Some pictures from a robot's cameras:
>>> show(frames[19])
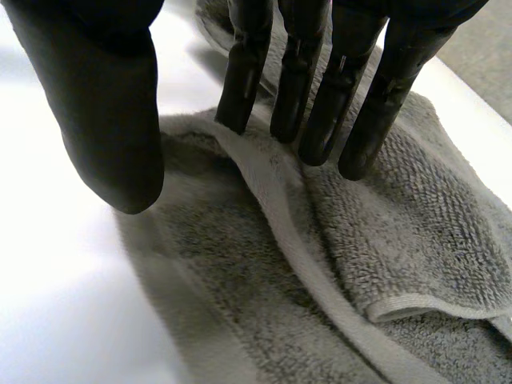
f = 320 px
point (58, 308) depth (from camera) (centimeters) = 17.4
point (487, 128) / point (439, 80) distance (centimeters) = 14.7
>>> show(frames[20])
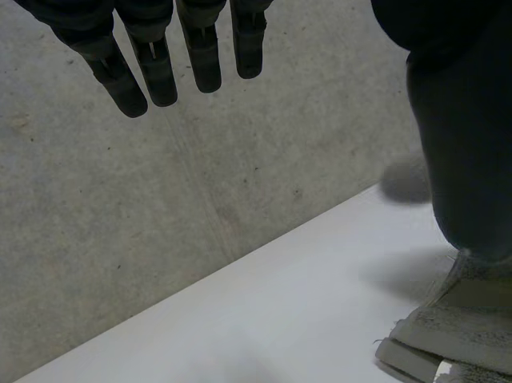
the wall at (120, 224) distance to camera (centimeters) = 60.5
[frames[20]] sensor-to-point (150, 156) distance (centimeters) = 63.0
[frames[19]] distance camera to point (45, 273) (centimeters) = 18.3
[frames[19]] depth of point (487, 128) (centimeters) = 55.6
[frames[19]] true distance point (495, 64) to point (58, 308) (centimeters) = 86.0
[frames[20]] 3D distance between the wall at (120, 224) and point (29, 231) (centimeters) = 14.8
